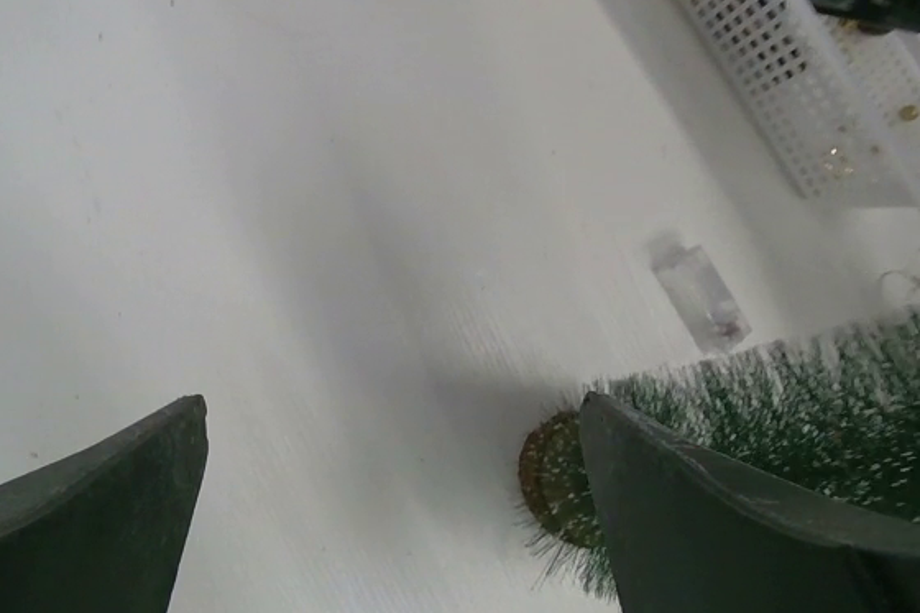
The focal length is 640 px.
Query: distance left right from fingers to the white basket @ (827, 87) (millimetres)?
Result: right by 293 millimetres
Query: Estimate how much forward motion is left before the fingertips come level with the white basket. (in millimetres)
Result: roughly 320 millimetres
